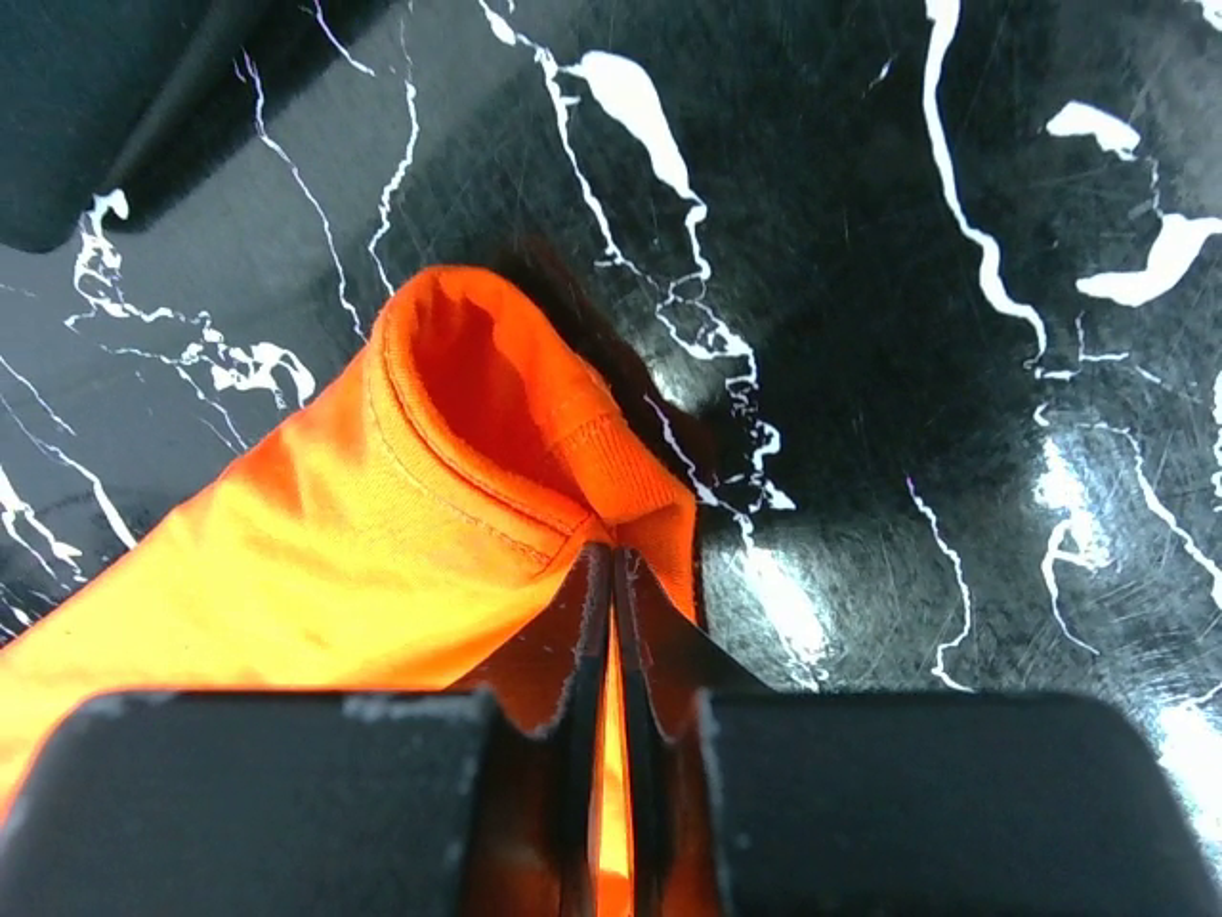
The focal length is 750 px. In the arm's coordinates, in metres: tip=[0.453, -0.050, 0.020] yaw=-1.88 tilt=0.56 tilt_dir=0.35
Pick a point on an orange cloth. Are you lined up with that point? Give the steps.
Orange cloth: pixel (417, 511)
Where the gripper would land: (625, 542)
Gap right in the picture ≈ -0.036 m
Gap up in the picture ≈ 0.012 m
Picture right, in the arm's axes = (cos(yaw), sin(yaw)) = (cos(-1.88), sin(-1.88)) = (-0.304, -0.953)
Picture up, in the arm's axes = (-sin(yaw), cos(yaw)) = (0.953, -0.304)
Move = gap right × picture right + gap up × picture up = -0.036 × (-0.304, -0.953) + 0.012 × (0.953, -0.304) = (0.022, 0.031) m
Goal = tip + move = (0.453, -0.050) + (0.022, 0.031) = (0.475, -0.019) m
Distance to move = √(0.022² + 0.031²) = 0.038 m
Lined up (within 0.02 m)? 0.038 ≥ 0.02, so no
